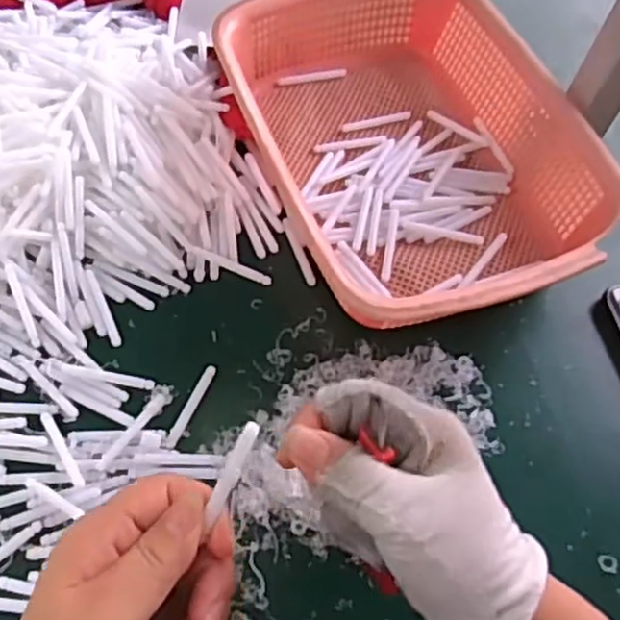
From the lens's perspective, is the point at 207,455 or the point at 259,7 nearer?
the point at 207,455

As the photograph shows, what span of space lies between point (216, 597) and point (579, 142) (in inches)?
14.87

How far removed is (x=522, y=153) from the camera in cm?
53.5

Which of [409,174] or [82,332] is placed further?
[409,174]

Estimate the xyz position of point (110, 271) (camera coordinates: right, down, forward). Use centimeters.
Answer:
(-14.0, -2.7, 48.0)

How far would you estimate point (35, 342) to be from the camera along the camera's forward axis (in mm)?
449

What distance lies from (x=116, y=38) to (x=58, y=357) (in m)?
0.277

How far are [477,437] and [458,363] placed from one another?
0.164ft

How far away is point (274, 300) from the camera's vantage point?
0.485 metres

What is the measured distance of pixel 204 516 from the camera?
0.970 ft

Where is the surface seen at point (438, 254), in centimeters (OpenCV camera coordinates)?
(9.2, -4.1, 50.9)

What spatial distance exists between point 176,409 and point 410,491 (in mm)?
197

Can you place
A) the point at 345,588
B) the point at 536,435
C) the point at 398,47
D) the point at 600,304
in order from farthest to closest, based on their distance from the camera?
the point at 398,47
the point at 600,304
the point at 536,435
the point at 345,588

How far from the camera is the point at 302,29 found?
0.555m

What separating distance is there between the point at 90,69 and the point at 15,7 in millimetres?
132

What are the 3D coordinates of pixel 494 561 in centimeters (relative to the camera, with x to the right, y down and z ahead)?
(7.3, 9.9, 28.8)

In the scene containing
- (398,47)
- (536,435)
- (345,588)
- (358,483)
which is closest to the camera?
(358,483)

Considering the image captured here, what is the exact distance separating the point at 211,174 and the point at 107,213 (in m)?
0.083

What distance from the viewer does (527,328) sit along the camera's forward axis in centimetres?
49.3

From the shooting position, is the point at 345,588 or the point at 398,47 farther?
the point at 398,47

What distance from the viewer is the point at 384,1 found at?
22.14 inches

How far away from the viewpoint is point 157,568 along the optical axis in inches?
11.06

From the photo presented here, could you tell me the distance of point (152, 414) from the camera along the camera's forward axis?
43.3 centimetres
